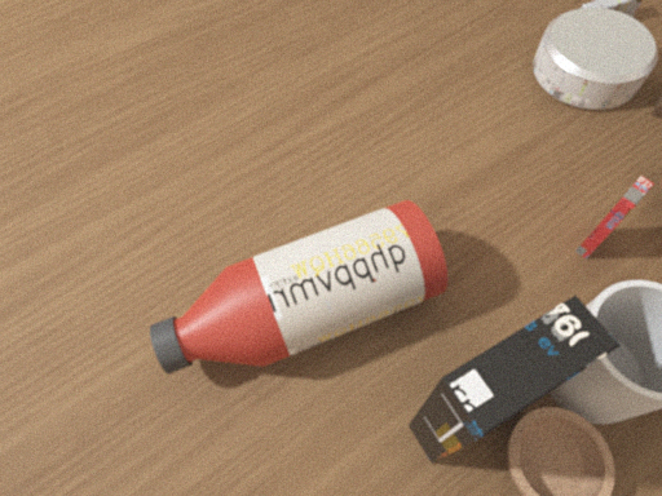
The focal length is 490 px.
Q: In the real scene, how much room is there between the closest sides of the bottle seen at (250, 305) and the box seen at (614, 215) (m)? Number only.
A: 0.104
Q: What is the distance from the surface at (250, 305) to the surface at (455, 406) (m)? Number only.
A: 0.121
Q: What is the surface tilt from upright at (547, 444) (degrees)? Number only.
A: 90
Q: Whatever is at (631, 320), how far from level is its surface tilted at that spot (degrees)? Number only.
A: 90
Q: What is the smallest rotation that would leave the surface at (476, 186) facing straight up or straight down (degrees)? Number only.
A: 0
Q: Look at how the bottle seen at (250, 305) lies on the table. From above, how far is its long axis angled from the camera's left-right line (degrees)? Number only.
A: 22
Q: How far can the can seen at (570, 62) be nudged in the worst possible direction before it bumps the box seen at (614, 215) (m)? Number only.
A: 0.110
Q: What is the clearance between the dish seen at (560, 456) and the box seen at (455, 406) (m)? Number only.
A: 0.005
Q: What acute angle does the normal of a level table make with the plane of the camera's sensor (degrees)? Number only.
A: 62
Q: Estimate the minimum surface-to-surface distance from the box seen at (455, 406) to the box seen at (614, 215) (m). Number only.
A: 0.103
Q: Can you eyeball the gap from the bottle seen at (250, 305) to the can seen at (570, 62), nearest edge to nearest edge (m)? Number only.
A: 0.180
